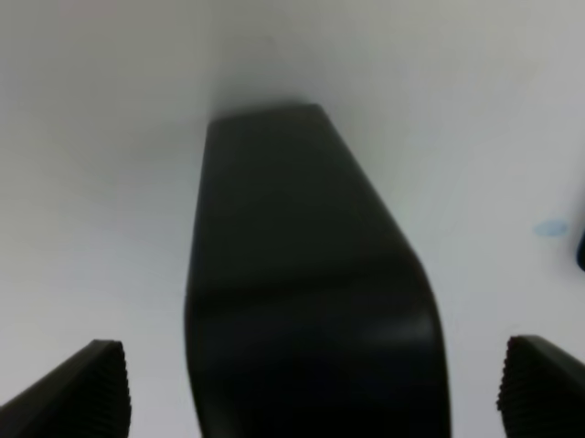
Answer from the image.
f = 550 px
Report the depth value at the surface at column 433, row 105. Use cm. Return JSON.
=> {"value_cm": 17.6}
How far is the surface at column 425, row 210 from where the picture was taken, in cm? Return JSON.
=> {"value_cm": 19.2}
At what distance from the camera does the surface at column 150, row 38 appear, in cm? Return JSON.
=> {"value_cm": 15.9}
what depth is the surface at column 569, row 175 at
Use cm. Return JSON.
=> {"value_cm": 19.1}
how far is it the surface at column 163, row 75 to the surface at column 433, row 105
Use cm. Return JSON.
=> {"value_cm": 8.3}
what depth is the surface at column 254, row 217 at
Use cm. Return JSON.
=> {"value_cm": 10.4}
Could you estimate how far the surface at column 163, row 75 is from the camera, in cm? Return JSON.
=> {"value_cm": 16.4}
